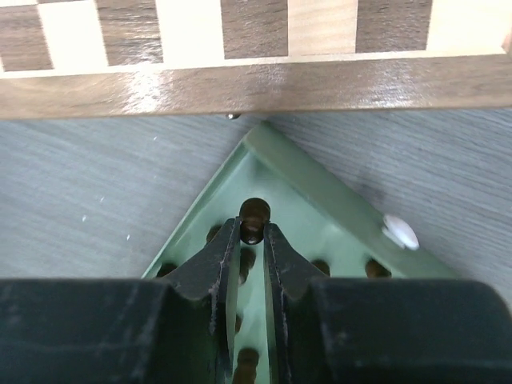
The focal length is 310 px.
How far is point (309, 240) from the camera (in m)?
0.206
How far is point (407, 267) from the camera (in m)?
0.156
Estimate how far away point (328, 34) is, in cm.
14.1
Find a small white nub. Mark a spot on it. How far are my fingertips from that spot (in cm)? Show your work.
Where the fingertips would meet: at (251, 229), depth ~ 14.9 cm
Small white nub: at (397, 230), depth ~ 15.4 cm
Forward = object depth - fingertip depth = 15.4 - 14.9 = 0.5 cm
Right of the fingertips ~ 7.2 cm
Down from the fingertips ~ 0.1 cm
Straight-line distance = sqrt(forward**2 + right**2 + down**2) = sqrt(0.5**2 + 7.2**2 + 0.1**2) = 7.2 cm
